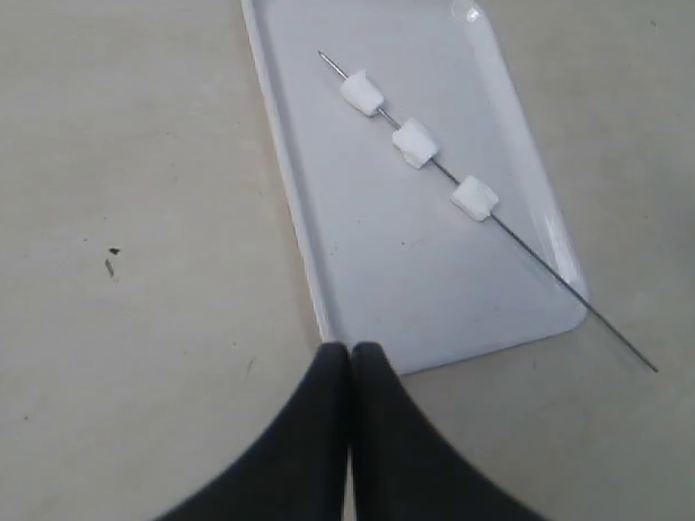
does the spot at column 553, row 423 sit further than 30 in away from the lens no
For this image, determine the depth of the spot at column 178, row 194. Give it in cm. 28.7 cm
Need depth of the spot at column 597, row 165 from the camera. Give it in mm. 429 mm
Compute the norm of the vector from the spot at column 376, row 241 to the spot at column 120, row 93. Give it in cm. 16.1 cm
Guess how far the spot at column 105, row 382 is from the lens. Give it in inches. 9.7 in
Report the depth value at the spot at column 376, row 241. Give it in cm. 32.4 cm
